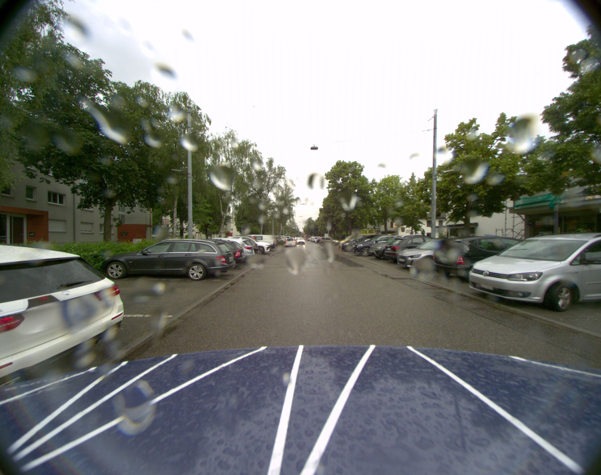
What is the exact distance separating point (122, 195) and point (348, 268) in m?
20.6

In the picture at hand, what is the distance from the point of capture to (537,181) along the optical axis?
12.0 meters

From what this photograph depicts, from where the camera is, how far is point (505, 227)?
24.7 m

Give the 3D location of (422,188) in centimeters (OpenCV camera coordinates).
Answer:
(1147, -489, 2006)

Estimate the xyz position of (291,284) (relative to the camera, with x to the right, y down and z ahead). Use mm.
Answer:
(-355, 1594, 7532)

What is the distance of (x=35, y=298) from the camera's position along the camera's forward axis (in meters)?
2.22

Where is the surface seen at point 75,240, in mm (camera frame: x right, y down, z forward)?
(-24040, 62, 22395)

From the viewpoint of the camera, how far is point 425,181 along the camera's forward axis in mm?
19823

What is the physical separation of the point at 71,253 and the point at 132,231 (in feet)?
94.2

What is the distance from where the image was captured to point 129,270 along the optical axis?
7.27 m

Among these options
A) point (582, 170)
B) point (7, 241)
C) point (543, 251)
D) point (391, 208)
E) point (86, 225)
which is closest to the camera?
point (543, 251)

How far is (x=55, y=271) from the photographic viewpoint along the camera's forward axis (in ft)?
8.08

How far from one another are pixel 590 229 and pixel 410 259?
1927 cm

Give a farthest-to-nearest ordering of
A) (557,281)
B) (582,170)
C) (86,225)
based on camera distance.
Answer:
(86,225)
(582,170)
(557,281)

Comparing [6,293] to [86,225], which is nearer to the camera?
[6,293]

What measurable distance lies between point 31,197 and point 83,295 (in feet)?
86.3

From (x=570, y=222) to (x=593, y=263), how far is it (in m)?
18.6

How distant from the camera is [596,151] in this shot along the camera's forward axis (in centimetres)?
986

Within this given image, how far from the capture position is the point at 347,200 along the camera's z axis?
30920mm

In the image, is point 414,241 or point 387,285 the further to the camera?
point 414,241

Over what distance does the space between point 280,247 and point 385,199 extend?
59.7 feet

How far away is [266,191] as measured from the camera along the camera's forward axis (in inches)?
1391

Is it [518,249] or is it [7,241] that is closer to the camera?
[518,249]
